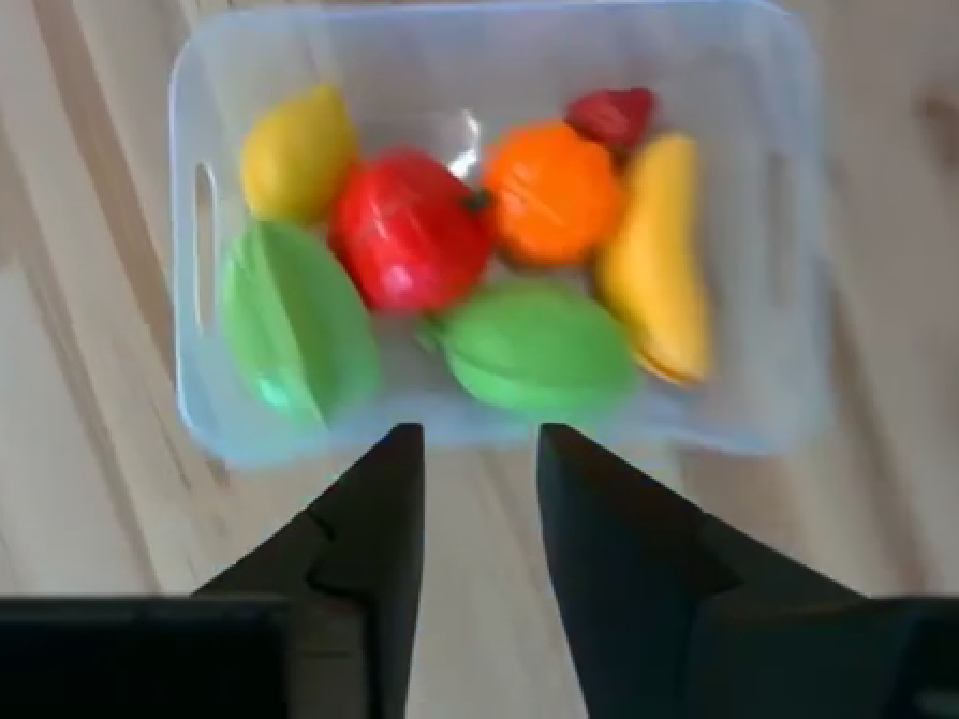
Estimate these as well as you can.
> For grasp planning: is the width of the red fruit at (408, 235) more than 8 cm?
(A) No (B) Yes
(A) No
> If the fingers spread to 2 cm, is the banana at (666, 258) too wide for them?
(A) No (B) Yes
(B) Yes
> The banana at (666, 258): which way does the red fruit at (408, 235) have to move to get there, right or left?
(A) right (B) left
(A) right
